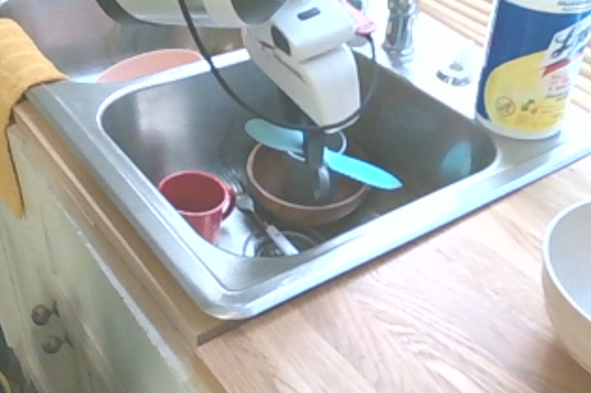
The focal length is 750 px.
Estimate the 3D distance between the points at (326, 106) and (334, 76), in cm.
2.8
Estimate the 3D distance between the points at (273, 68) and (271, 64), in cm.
0.5
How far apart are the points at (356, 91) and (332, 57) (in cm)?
4.0
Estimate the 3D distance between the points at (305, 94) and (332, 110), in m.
0.04
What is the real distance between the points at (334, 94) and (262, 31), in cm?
9.0
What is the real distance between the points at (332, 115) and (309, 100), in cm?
3.5
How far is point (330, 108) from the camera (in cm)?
68.4
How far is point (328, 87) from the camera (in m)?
0.68
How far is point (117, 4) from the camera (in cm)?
63.9
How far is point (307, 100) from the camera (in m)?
0.72
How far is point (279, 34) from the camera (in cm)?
67.2
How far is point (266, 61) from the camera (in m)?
0.79
